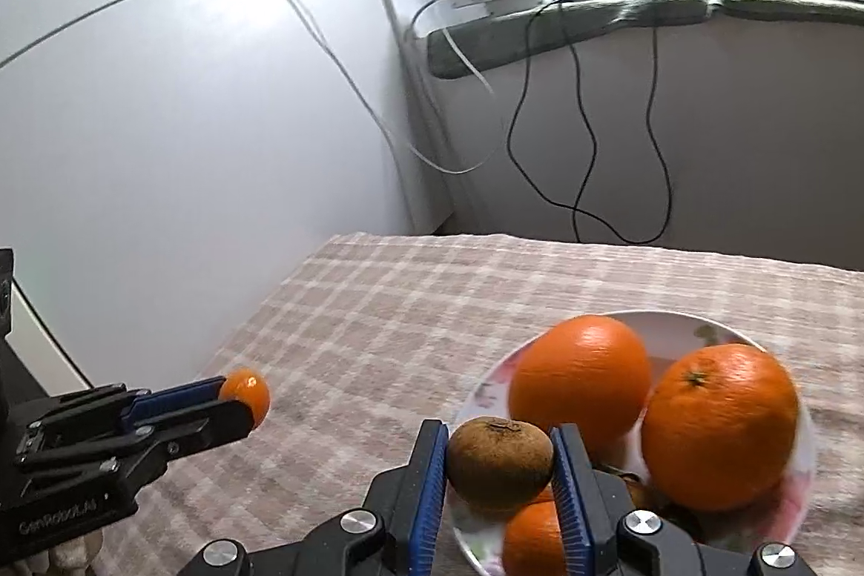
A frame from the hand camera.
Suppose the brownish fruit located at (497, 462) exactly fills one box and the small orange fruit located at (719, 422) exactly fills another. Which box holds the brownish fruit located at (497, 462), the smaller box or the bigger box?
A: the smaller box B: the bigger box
A
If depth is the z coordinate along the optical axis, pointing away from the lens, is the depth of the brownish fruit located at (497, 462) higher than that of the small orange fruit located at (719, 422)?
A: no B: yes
A
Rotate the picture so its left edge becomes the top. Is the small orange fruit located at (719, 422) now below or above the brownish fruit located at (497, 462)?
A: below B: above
A
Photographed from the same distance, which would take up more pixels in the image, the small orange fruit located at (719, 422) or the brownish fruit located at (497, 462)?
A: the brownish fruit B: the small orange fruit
B
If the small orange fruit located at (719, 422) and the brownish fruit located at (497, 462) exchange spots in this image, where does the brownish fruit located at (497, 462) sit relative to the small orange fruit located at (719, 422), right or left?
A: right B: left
A
